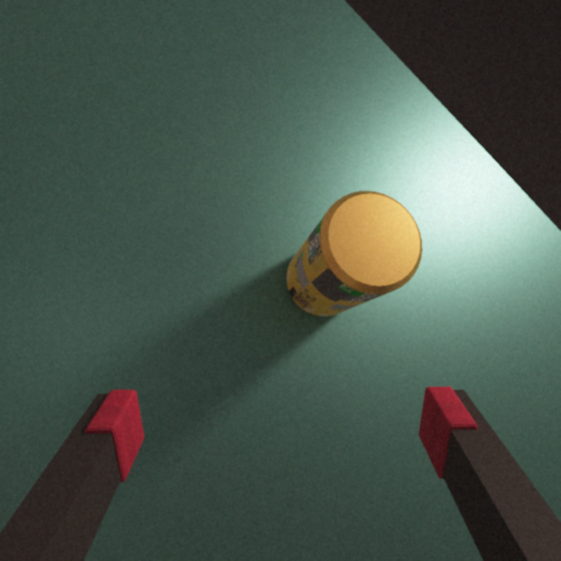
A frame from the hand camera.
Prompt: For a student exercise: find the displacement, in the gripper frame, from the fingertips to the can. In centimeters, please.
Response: Roughly 4.5 centimetres to the right, 1.2 centimetres up and 12.3 centimetres forward.

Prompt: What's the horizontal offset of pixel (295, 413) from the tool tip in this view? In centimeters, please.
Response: 1.3 centimetres to the right to line up with pixel (295, 413).

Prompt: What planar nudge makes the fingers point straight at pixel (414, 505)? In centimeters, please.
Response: It needs 11.2 centimetres to the right and 21.1 centimetres down.

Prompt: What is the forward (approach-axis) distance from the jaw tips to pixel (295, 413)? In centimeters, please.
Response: Around 16.7 centimetres to go.

